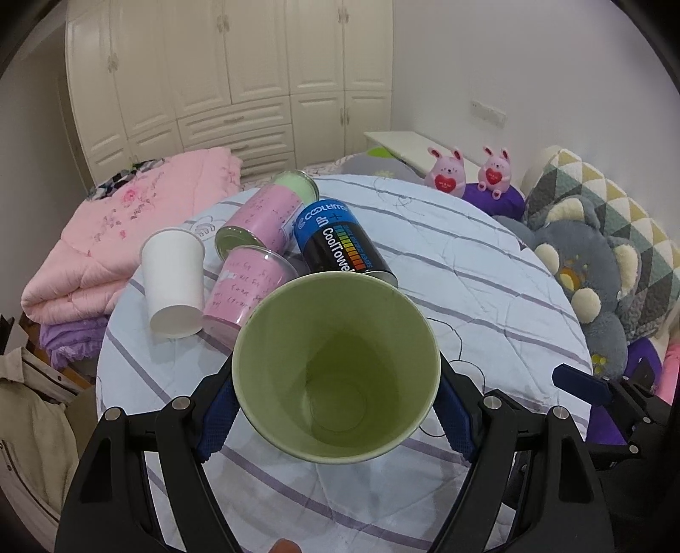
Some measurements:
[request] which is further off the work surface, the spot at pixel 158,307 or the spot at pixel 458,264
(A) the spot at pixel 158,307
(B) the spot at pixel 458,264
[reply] (A) the spot at pixel 158,307
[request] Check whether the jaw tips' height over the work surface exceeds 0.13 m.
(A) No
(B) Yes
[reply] (A) No
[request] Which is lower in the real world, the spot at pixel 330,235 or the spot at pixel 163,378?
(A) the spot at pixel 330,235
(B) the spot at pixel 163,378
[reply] (B) the spot at pixel 163,378
